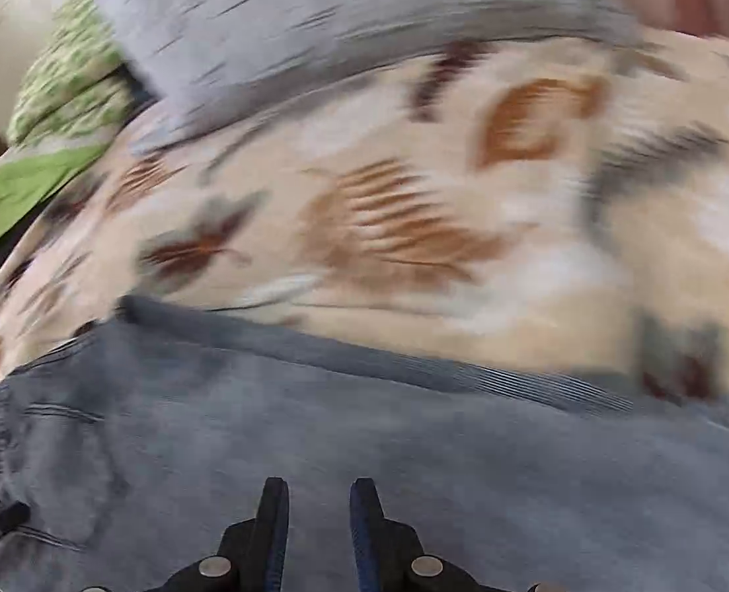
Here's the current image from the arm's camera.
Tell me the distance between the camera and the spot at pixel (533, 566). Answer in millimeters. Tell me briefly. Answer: Somewhere near 110 millimetres.
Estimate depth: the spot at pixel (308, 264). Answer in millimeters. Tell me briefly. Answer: Somewhere near 283 millimetres.
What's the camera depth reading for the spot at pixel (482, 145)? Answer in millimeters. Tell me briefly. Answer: It's about 302 millimetres away.
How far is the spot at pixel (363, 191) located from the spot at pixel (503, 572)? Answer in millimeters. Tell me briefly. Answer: Roughly 270 millimetres.
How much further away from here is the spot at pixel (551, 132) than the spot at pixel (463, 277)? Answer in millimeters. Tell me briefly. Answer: Approximately 52 millimetres.
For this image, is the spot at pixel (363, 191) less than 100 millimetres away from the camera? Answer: Nope.
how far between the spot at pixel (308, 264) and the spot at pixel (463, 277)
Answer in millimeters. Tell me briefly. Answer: It's about 108 millimetres.
